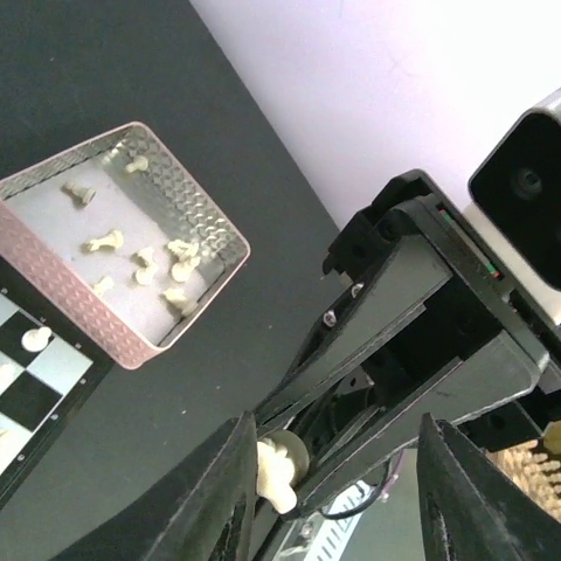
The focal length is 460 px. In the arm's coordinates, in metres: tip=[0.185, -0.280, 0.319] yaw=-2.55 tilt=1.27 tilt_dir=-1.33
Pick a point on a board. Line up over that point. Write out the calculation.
Board: pixel (55, 379)
Going straight down, the gripper lands at: (257, 465)
Error right in the picture ≈ 0.014 m, after correcting for the viewing angle (in raw pixels, the point is left of the landing spot)
Error up in the picture ≈ 0.112 m
Picture right, in the arm's axes = (cos(yaw), sin(yaw)) = (cos(-2.55), sin(-2.55)) = (-0.830, -0.558)
Picture up, in the arm's axes = (-sin(yaw), cos(yaw)) = (0.558, -0.830)
Move = error right × picture right + error up × picture up = 0.014 × (-0.830, -0.558) + 0.112 × (0.558, -0.830) = (0.051, -0.101) m
Target = tip + move = (0.185, -0.280) + (0.051, -0.101) = (0.236, -0.381) m
Length of the move = √(0.051² + (-0.101)²) = 0.113 m
Lined up before the move (within 0.02 m)? 0.113 ≥ 0.02, so no
